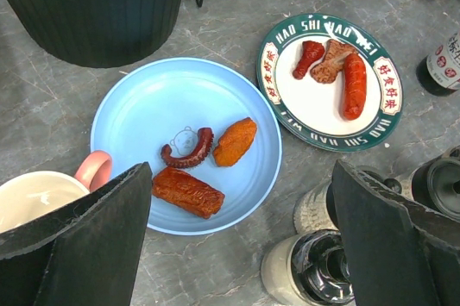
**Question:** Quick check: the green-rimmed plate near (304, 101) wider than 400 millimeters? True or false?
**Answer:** false

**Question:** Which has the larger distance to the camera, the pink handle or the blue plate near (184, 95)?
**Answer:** the blue plate

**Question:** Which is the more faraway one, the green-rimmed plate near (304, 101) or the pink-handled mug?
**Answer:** the green-rimmed plate

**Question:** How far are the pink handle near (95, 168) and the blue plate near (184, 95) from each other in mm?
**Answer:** 159 millimeters

